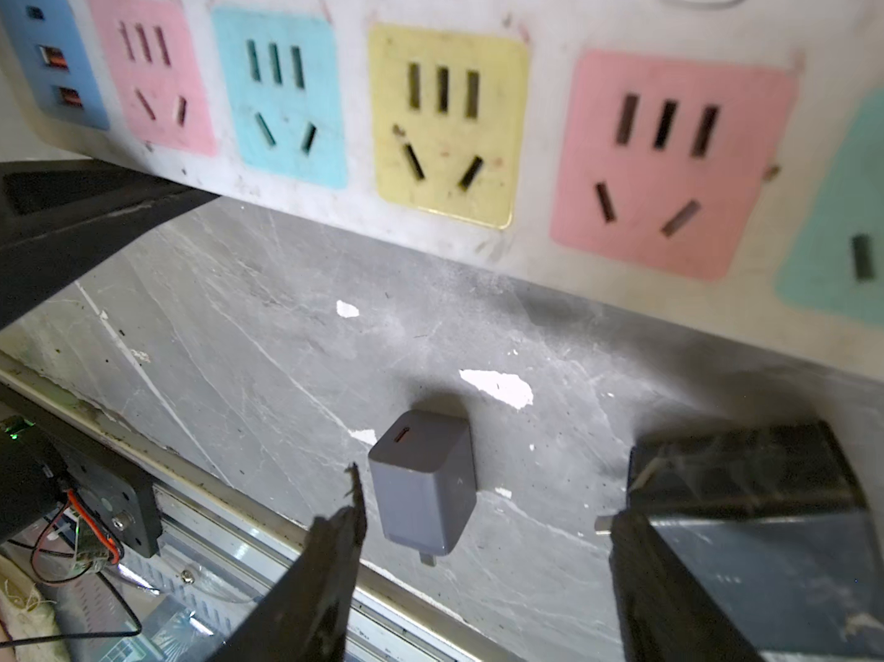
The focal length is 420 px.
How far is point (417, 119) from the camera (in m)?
0.081
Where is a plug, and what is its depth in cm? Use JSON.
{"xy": [422, 485], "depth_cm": 13.3}
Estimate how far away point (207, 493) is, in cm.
24.4
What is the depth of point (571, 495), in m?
0.147
